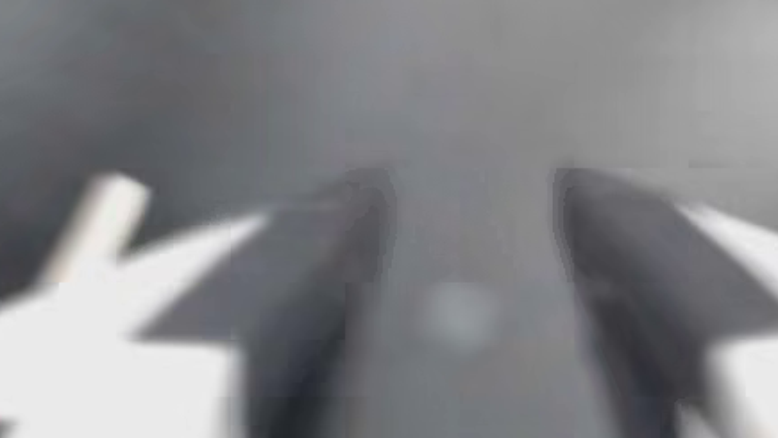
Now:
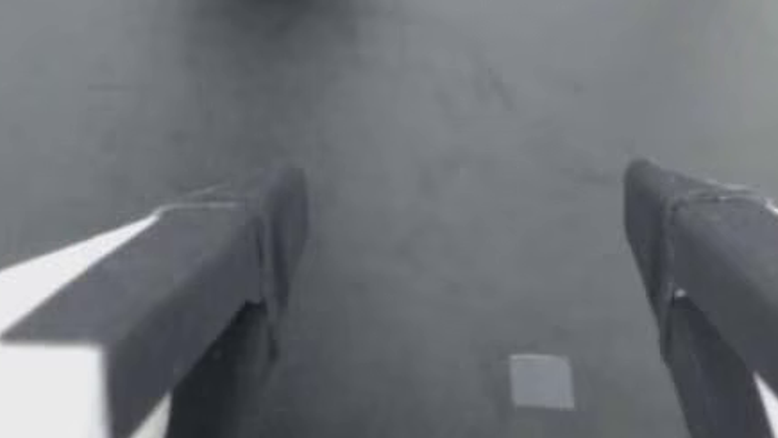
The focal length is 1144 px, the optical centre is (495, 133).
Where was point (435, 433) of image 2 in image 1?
[354, 329]
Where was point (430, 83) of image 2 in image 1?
[437, 2]
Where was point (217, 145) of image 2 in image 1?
out of view
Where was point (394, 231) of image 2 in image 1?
[368, 127]
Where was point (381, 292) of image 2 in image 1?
[342, 179]
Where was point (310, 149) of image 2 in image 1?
[313, 18]
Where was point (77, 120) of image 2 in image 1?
out of view
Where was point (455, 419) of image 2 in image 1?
[375, 323]
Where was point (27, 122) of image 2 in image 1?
out of view
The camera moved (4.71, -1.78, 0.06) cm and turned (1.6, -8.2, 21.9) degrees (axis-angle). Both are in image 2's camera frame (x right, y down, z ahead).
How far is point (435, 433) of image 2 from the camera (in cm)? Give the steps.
Same point in image 1: (354, 329)
Lens distortion: small
Corrected for the turn = (354, 329) rotated by (-1.6, 8.2, -21.9) degrees = (604, 368)
Parallax in x = 604 − 435 = 169 px
Pixels from centre = 604 − 495 = 109 px
Depth = (focal length × move right − pixels from centre × move ahead) / parallax = (1144 × 4.71 − 109 × 0.06) / 169 = (5388.24 − 6.54) / 169 = 5381.7 / 169 = 31.8 cm
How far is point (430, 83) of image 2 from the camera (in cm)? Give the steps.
Same point in image 1: (437, 2)
Lens distortion: small
Corrected for the turn = (437, 2) rotated by (-1.6, 8.2, -21.9) degrees = (558, 34)
Parallax in x = 558 − 430 = 128 px
Pixels from centre = 558 − 495 = 63 px
Depth = (focal length × move right − pixels from centre × move ahead) / parallax = (1144 × 4.71 − 63 × 0.06) / 128 = (5388.24 − 3.78) / 128 = 5384.46 / 128 = 42.1 cm
